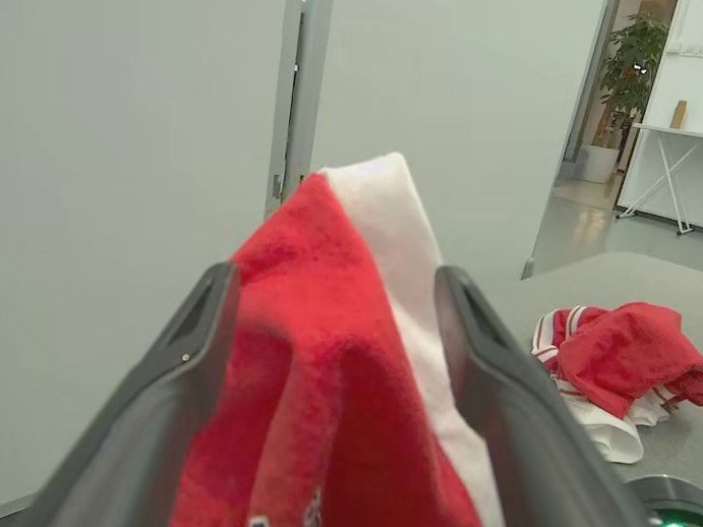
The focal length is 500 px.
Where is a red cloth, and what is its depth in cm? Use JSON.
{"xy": [621, 352], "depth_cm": 49.2}
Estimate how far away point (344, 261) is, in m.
0.111
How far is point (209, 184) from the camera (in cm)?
67.9
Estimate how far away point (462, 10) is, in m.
0.911
